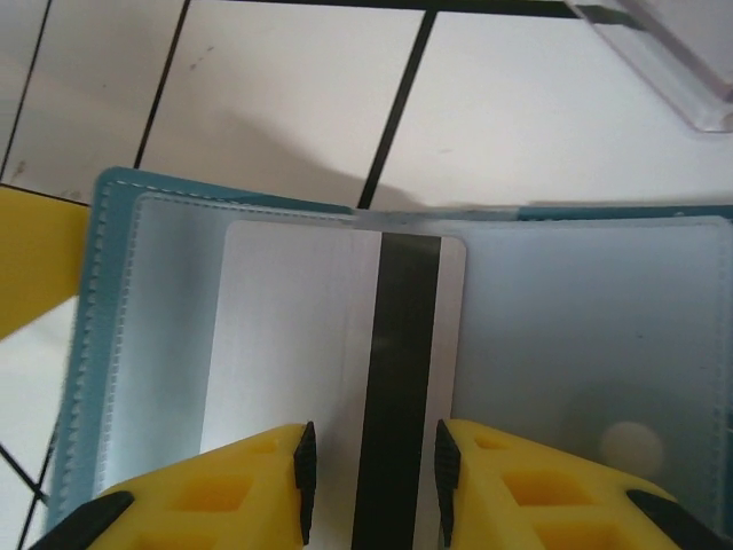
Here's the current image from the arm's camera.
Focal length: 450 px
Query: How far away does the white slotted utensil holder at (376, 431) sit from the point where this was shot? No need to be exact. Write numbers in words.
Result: White slotted utensil holder not visible.
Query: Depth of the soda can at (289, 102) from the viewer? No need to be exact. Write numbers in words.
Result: Not in view.
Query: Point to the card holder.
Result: (109, 298)
